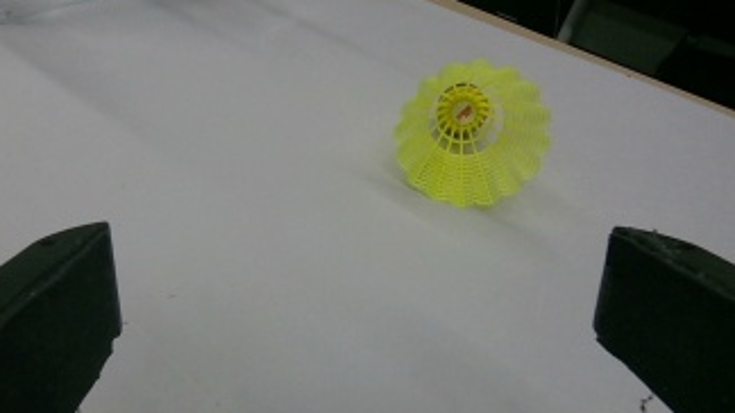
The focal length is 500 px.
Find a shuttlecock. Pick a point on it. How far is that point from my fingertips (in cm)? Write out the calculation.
Where the fingertips would meet: pixel (353, 239), depth ~ 11.2 cm
Shuttlecock: pixel (472, 125), depth ~ 24.4 cm
Ahead = object depth - fingertip depth = 24.4 - 11.2 = 13.2 cm
Right of the fingertips ~ 7.0 cm
Down from the fingertips ~ -4.8 cm
Straight-line distance = sqrt(ahead**2 + right**2 + down**2) = sqrt(13.2**2 + 7.0**2 + (-4.8)**2) = 15.7 cm
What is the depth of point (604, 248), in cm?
22.3
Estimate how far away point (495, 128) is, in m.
0.233
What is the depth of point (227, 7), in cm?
35.9
